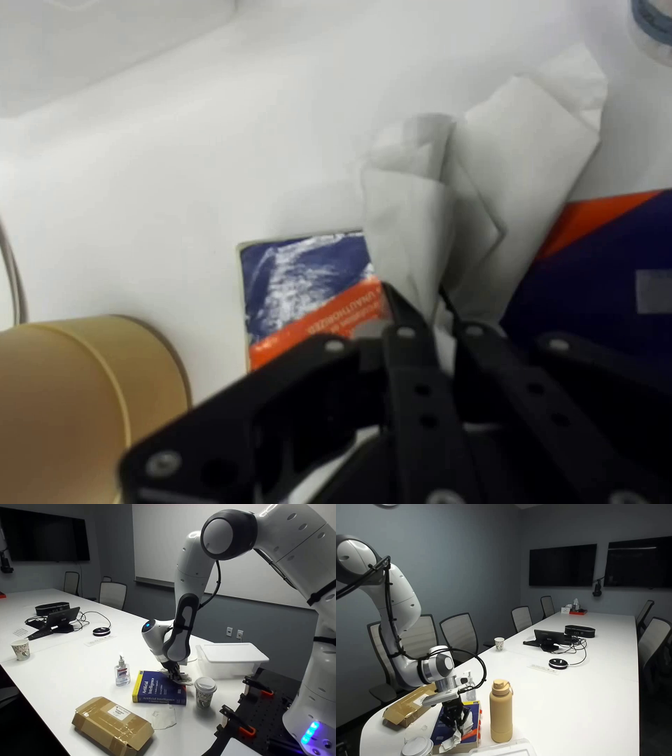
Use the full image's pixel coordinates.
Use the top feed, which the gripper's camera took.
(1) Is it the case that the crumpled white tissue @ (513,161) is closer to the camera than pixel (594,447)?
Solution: No
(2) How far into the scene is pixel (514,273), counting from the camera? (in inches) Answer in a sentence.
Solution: In camera coordinates, pixel (514,273) has a depth of 6.6 in.
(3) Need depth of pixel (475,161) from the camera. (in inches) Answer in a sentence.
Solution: From the lens, pixel (475,161) is about 6.7 in away.
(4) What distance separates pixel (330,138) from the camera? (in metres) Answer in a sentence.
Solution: The z-distance from the camera to pixel (330,138) is 0.218 m.
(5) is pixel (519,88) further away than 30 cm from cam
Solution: No
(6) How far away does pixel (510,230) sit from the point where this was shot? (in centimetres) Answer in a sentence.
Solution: From the lens, pixel (510,230) is about 16.6 cm away.
